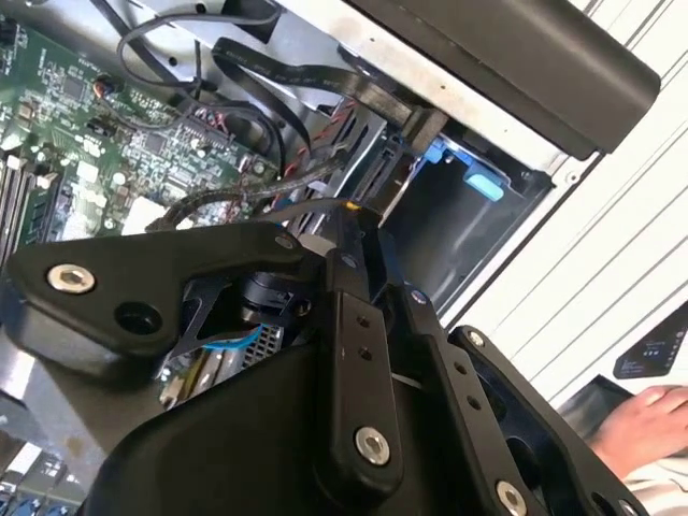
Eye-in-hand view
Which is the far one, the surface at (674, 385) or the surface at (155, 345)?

the surface at (674, 385)

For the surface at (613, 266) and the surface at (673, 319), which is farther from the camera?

the surface at (673, 319)

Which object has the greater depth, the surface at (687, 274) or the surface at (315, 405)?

the surface at (687, 274)

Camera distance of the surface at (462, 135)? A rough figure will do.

16 cm

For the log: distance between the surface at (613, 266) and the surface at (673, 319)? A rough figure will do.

24 cm

